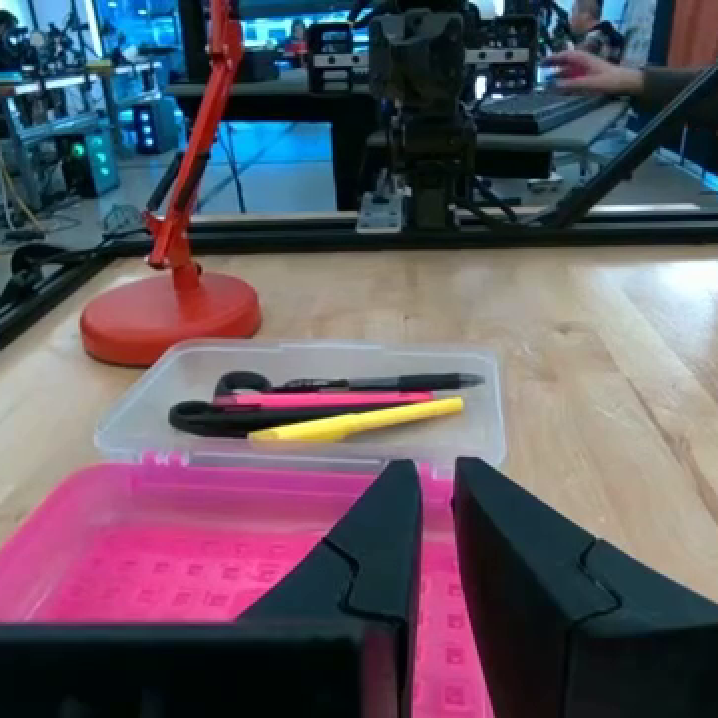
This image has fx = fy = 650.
Depth aside, aligning with the pink tray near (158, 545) needs a move of 11.9 centimeters to the left and 14.4 centimeters down.
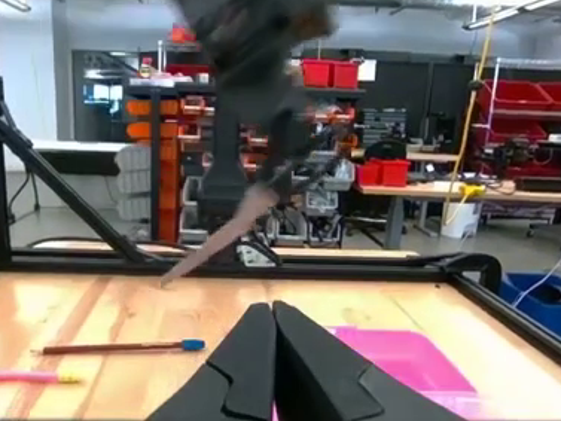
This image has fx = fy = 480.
Depth aside, aligning with the pink tray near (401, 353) needs a move of 17.1 centimeters to the right and 22.7 centimeters down.
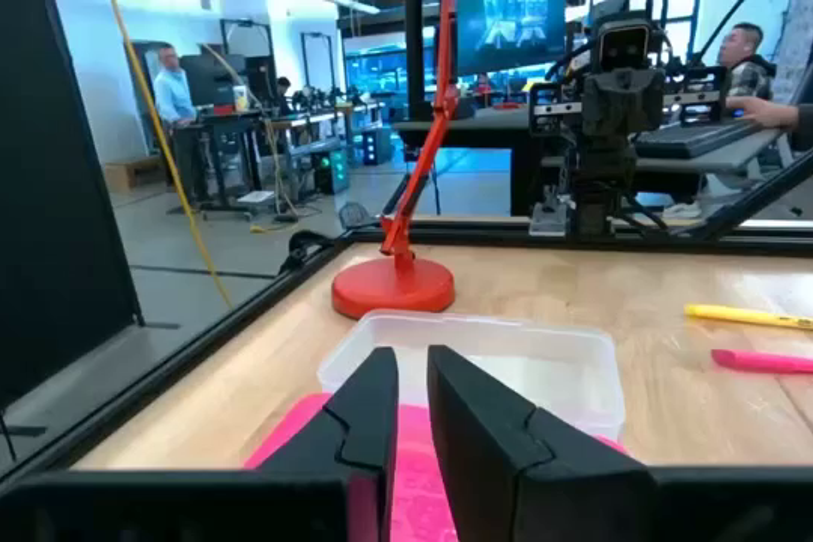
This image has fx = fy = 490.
Depth aside, aligning with the pink pen needs a move of 32.4 centimeters to the right and 15.3 centimeters down.
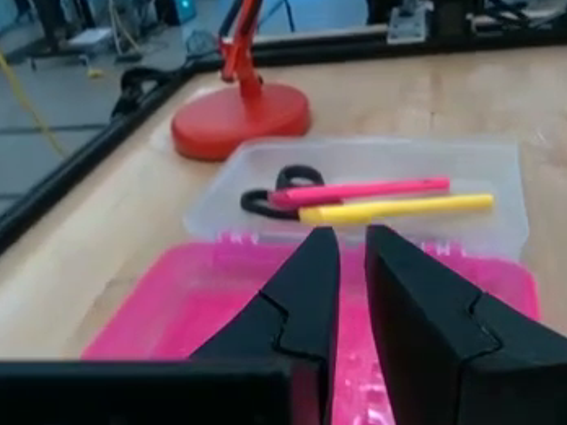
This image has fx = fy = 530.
Depth aside, aligning with the pink tray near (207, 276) needs a move of 7.1 centimeters to the left and 14.6 centimeters down.
